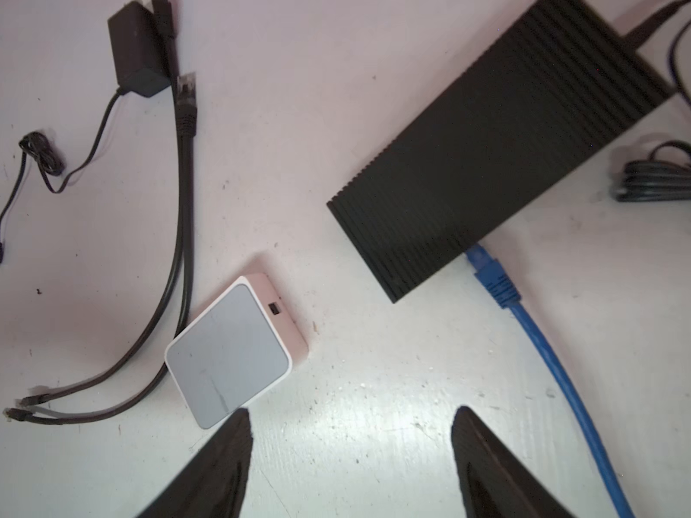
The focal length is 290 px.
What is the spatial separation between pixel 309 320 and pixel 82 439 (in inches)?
12.29

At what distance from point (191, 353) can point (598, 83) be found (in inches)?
10.94

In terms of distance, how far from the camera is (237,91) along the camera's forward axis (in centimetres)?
21.8

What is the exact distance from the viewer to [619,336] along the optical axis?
14.2cm

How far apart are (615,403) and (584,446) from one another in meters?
0.03

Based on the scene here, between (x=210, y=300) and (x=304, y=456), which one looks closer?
(x=304, y=456)

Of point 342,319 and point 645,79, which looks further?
point 342,319

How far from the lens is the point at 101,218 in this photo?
0.28 meters

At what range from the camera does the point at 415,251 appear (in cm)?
14.9

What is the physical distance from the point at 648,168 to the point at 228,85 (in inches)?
10.13

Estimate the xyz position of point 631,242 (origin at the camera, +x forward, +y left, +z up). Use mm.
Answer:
(138, -138, 8)

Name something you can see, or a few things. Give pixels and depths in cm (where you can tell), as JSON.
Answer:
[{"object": "bundled black cord", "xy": [684, 184]}, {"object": "blue cable", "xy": [568, 385]}, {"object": "black adapter", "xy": [133, 48], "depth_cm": 22.1}, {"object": "switch", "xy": [501, 148], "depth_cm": 13.3}, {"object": "blue plug", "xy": [489, 273], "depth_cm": 14.6}]

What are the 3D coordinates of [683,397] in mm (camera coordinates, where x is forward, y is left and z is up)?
(134, -157, -60)

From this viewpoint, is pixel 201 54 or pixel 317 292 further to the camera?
pixel 201 54

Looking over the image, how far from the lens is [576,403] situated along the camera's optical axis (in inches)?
5.39

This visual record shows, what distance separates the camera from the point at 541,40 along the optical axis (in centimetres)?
12.6

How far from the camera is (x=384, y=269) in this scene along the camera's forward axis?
6.13 inches

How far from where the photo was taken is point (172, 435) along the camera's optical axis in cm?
26.3
